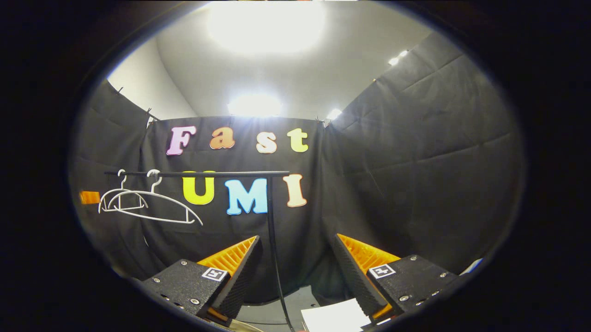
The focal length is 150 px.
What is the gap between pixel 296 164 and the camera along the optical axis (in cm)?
134.6

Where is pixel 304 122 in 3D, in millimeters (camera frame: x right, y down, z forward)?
(88, -576, 1512)

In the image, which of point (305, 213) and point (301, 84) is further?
point (301, 84)

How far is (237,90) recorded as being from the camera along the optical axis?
219.7cm

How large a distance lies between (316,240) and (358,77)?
2.706m

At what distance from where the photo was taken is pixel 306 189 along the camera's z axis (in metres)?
1.311

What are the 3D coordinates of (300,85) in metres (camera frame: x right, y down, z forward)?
(0.078, -1.676, 2.209)

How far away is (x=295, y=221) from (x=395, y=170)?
36.36 inches

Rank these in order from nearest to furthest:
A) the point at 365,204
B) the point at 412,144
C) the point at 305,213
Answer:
the point at 412,144 → the point at 365,204 → the point at 305,213

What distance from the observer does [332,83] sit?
2.119 metres

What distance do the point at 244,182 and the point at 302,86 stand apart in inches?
85.29

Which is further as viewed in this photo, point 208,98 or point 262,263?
point 208,98

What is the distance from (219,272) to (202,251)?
4.105ft

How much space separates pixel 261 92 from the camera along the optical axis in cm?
238.4

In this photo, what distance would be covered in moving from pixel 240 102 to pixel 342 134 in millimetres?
2511

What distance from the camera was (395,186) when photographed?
633mm

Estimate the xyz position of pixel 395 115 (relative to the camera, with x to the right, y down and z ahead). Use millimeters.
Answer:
(523, -323, 600)

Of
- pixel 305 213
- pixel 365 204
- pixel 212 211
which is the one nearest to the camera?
pixel 365 204

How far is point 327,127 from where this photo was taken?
1423mm

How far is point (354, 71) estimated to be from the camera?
1.719 meters

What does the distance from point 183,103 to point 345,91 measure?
313.8 centimetres

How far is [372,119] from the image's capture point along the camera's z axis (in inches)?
30.76

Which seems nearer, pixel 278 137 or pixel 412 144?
pixel 412 144
